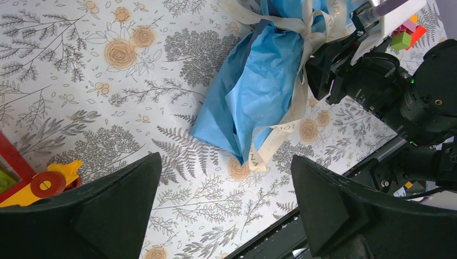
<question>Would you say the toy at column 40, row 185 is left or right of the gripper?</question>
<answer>left</answer>
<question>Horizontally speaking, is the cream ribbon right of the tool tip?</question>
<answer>yes</answer>
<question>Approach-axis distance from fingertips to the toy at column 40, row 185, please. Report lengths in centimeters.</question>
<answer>approximately 2.4 centimetres</answer>
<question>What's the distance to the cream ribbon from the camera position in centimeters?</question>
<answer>approximately 33.2 centimetres</answer>
